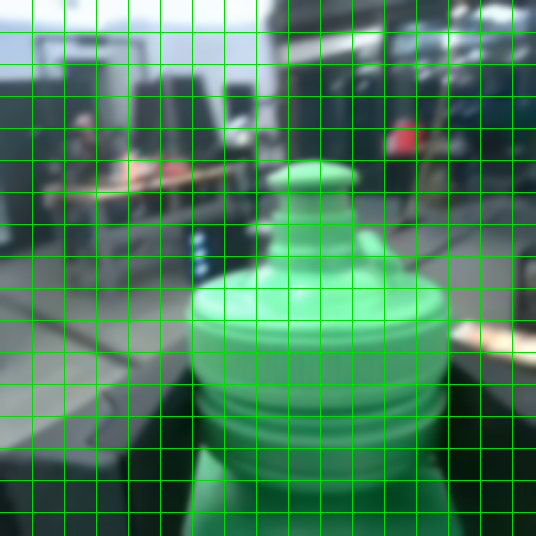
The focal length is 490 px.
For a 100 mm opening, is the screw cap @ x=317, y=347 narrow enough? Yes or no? yes
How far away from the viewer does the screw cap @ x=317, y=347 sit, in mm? 72 mm
